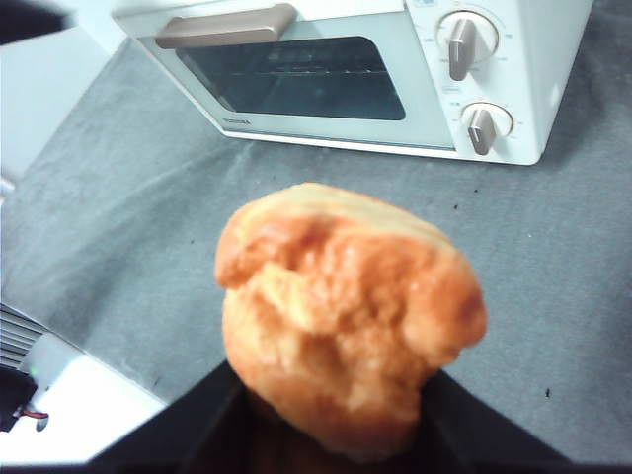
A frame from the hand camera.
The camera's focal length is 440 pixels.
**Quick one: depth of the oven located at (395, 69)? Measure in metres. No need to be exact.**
0.32

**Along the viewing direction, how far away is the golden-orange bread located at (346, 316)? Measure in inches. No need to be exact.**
3

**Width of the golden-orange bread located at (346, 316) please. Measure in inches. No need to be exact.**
2

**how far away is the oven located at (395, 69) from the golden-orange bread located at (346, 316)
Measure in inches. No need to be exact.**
11

